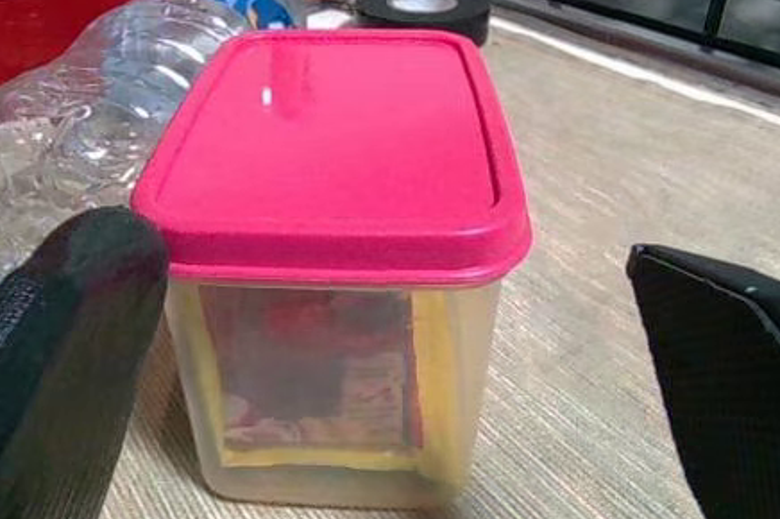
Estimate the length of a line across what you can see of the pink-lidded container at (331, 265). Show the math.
Real size ≈ 11.3 cm
Edges: (331, 31), (331, 507)
Size in pixels = 507 - 31 = 476 px
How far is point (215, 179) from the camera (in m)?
0.13
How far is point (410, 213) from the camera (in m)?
0.12
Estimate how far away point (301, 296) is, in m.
0.12
